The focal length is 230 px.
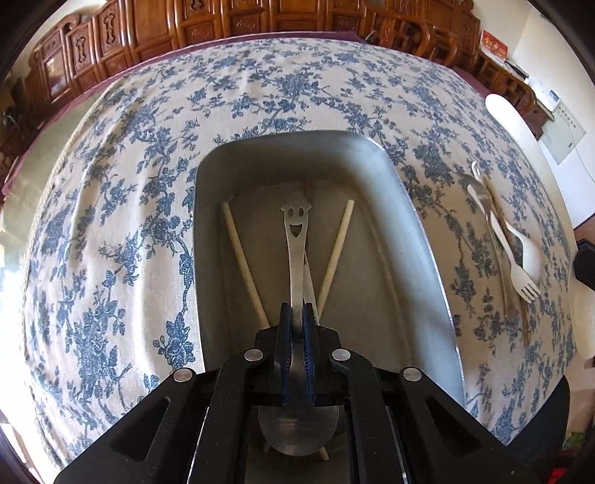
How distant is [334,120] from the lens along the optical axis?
0.224 m

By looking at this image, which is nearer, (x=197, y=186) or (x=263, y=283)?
(x=197, y=186)

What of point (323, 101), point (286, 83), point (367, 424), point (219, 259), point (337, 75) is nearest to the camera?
point (367, 424)

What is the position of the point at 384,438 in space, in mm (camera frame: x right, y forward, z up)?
(22, 40, -47)

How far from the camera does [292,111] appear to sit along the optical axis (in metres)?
0.228

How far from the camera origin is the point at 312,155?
0.156m

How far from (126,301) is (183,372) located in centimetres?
12.1

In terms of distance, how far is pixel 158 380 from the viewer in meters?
0.120

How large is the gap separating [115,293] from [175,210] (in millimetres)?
89

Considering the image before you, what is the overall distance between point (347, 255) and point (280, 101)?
20.3cm

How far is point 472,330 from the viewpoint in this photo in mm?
145

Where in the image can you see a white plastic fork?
(517, 272)

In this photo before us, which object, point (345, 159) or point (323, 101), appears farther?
point (323, 101)

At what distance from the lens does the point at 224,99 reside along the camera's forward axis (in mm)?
236

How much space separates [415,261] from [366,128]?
0.176m

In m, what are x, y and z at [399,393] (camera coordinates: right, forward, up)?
(0.033, 0.058, -0.045)

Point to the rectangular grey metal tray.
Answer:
(420, 223)

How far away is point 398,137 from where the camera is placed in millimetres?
221

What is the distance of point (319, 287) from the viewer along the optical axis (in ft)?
0.502
